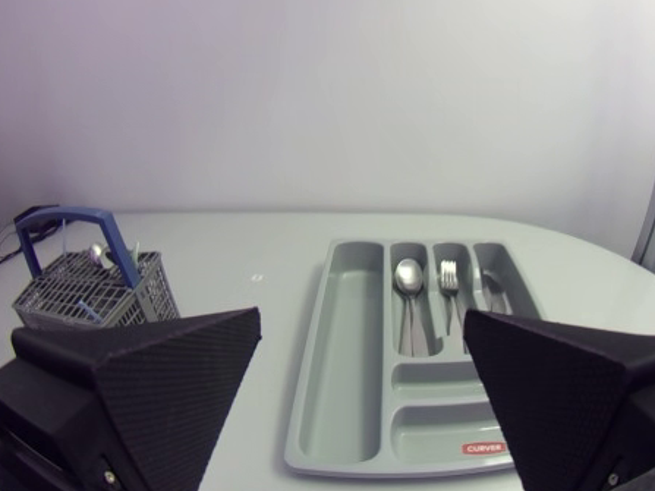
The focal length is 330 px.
What's the range from the camera to the grey plastic organizer tray seen at x=349, y=367?
37.2 centimetres
If I drew a straight line from the grey plastic organizer tray seen at x=349, y=367 to the point at x=624, y=324, how long would it be?
41.8 centimetres
From the camera's viewpoint, is the point at x=617, y=76 closer in than the point at x=491, y=375? Answer yes or no.
No
The point at x=296, y=166 or the point at x=204, y=293, farther from camera?
The point at x=296, y=166
From the camera, how far is the point at x=624, y=324?
34.2 centimetres
